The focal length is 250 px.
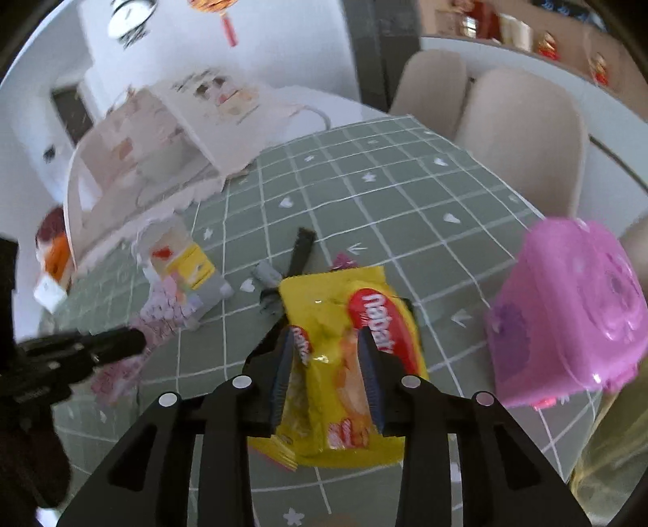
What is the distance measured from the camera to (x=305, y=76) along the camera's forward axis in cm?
143.9

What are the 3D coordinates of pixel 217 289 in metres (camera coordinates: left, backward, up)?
(0.092, -0.200, -0.015)

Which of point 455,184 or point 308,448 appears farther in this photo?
point 455,184

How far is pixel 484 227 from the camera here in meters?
0.199

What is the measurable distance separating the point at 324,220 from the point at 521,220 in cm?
20.6

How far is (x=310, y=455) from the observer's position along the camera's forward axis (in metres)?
0.096

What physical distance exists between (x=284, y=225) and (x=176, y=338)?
0.153 m

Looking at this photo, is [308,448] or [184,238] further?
[184,238]

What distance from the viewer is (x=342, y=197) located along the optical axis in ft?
0.850

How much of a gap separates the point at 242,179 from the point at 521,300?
0.356 metres

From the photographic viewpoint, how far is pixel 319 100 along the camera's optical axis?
0.555 metres

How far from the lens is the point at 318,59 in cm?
135.2

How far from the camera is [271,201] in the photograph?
0.281 m

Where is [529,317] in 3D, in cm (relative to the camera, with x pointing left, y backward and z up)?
(-9.2, -8.4, -2.0)

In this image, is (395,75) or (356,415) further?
(395,75)

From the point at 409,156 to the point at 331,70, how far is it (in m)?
1.793

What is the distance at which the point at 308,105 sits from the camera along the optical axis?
540mm

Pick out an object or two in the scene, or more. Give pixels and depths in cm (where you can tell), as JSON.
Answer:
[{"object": "pink box", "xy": [566, 308]}, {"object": "yellow snack bag", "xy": [344, 405], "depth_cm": 10.3}]
